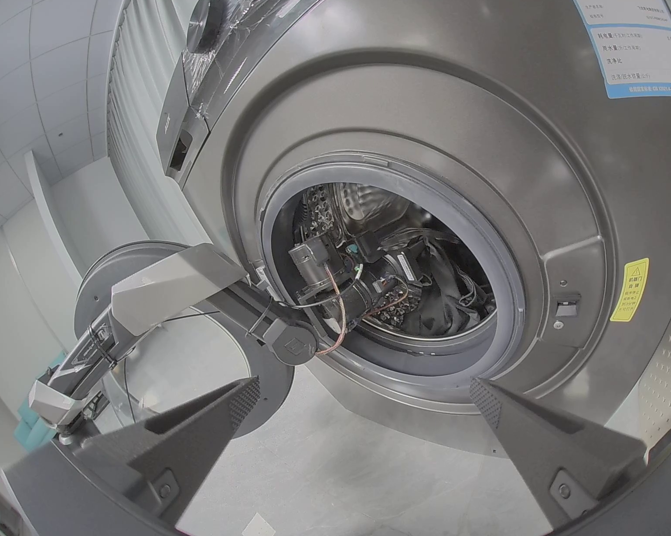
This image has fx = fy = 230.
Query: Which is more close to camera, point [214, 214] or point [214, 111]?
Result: point [214, 111]
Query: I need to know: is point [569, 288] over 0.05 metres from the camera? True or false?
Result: true
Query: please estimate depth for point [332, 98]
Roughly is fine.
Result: approximately 0.14 metres
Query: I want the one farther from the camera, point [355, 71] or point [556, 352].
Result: point [556, 352]
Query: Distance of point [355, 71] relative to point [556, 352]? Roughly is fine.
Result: approximately 0.28 metres
